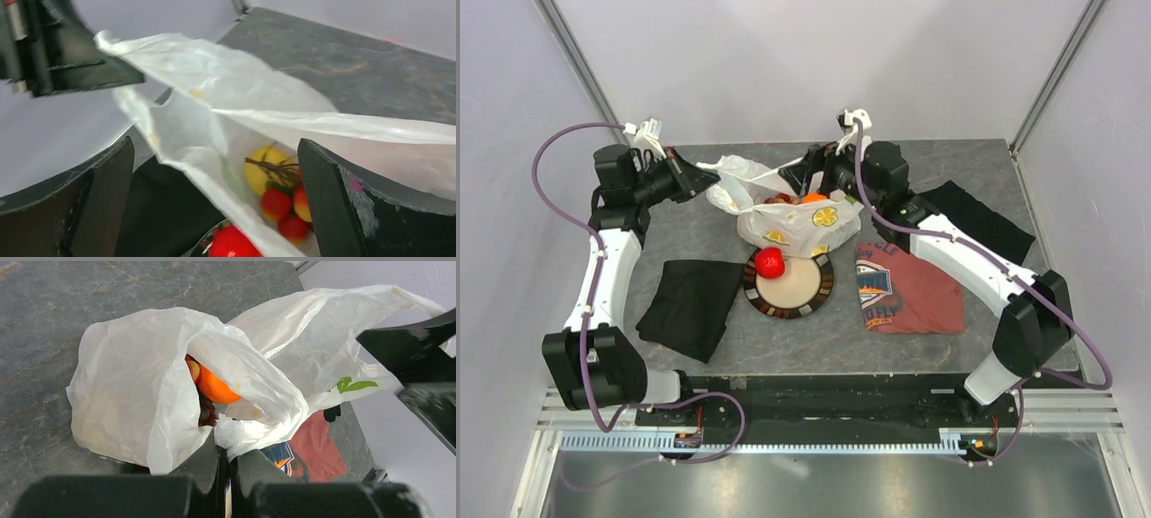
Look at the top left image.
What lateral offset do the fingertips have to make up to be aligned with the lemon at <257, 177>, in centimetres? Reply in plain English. Centering the tool tip on the lemon at <257, 177> calls for a sideways translation of 5.1 cm right.
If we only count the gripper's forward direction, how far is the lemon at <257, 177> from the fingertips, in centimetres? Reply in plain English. Depth-wise, along the approach, the lemon at <257, 177> lies in front of the fingers by 10.1 cm.
